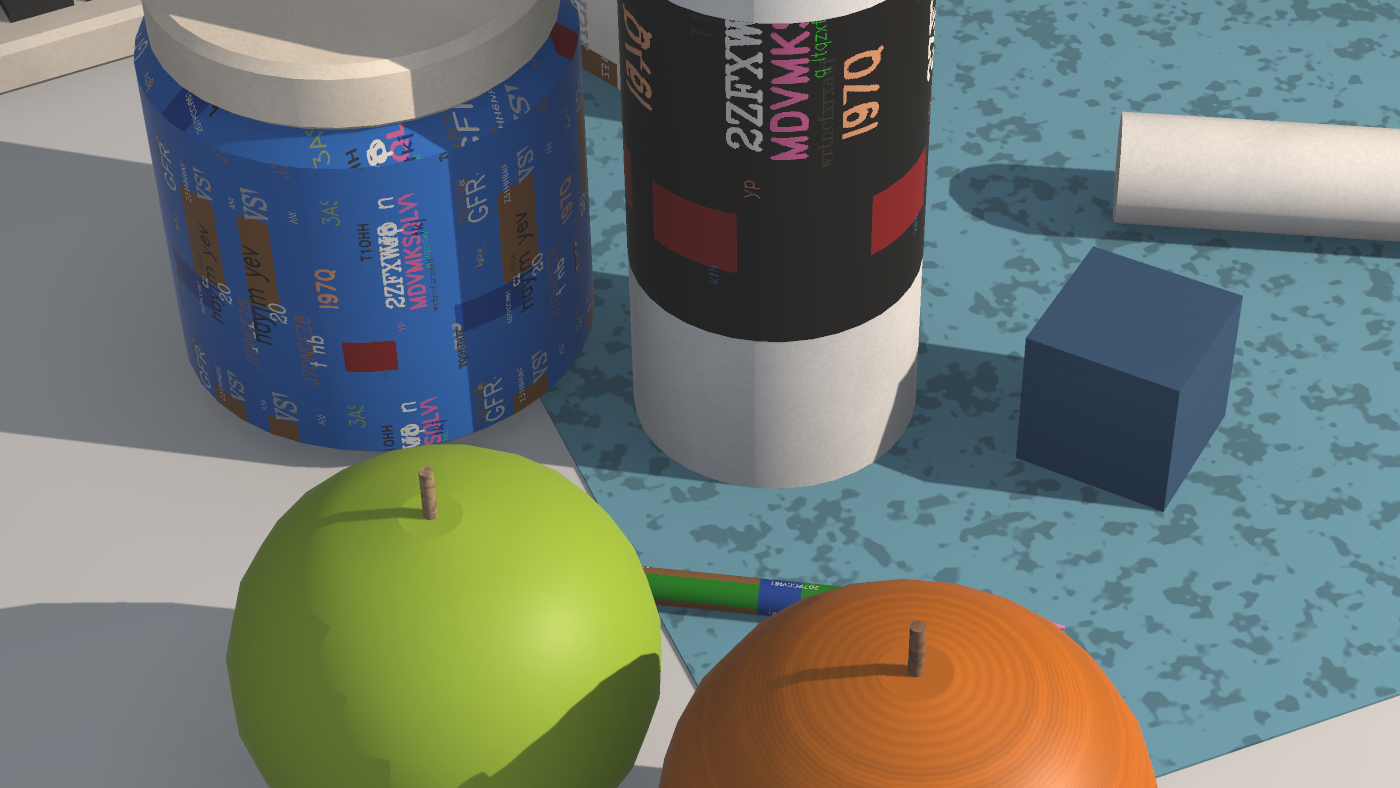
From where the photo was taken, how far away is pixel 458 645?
46.4 cm

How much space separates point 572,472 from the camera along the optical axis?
0.59m

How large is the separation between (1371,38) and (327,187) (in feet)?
0.94

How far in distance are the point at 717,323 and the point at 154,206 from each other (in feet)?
0.55

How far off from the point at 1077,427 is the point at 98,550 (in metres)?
0.20

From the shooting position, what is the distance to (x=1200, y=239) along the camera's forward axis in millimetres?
638

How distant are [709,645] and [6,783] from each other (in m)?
0.14

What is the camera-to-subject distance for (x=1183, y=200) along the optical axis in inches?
24.63

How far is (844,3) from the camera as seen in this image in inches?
19.80

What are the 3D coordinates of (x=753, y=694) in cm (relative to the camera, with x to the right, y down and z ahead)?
(0.8, 4.7, 44.5)

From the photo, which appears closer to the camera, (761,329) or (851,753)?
(851,753)

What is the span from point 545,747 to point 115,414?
173 millimetres

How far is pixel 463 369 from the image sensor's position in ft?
1.88

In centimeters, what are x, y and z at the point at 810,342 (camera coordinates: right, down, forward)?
(2.2, -1.0, 55.5)

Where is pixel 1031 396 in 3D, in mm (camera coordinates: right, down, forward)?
(67, 1, 573)

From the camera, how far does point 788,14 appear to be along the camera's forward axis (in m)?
0.50

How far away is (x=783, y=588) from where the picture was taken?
549mm

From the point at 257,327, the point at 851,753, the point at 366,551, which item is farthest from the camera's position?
the point at 257,327

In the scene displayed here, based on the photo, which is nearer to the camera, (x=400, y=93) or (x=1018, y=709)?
(x=1018, y=709)

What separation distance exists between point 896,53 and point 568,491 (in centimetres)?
10.2

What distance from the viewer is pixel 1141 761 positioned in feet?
1.48

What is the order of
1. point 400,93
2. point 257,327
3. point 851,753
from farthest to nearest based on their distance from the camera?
point 257,327, point 400,93, point 851,753
